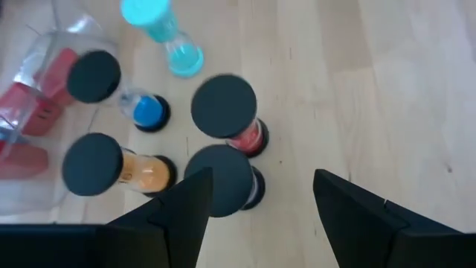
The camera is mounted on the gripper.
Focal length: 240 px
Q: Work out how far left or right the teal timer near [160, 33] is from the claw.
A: Left 8.4 centimeters
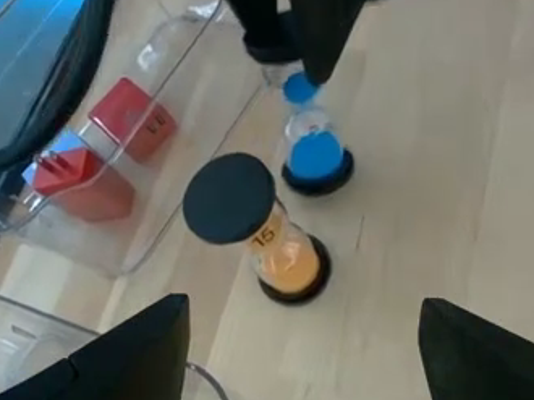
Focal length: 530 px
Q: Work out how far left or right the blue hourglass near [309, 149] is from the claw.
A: Right 2.4 centimeters
